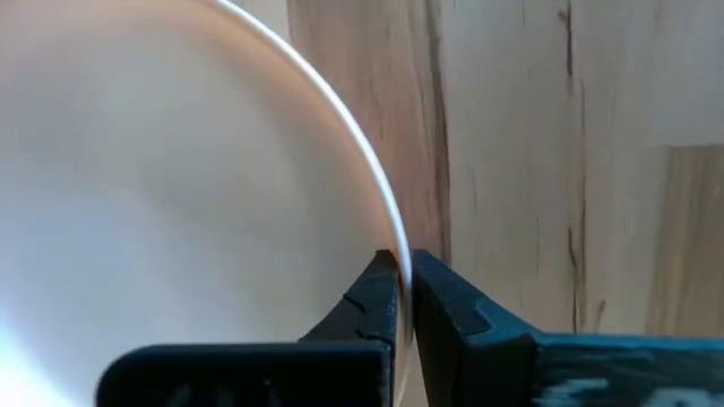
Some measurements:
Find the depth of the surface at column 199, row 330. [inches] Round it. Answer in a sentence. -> In this image, the depth of the surface at column 199, row 330 is roughly 5 in.
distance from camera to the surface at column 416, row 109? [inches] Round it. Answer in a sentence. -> The depth at the surface at column 416, row 109 is 4 in.
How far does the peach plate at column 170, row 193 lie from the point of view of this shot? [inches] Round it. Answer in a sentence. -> The distance between the lens and the peach plate at column 170, row 193 is 5 in.
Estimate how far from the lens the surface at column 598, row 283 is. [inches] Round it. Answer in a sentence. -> The z-distance from the camera to the surface at column 598, row 283 is 4 in.
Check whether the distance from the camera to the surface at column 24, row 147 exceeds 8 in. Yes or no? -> no
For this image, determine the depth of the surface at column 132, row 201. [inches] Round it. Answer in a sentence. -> The camera sees the surface at column 132, row 201 at a depth of 5 in.
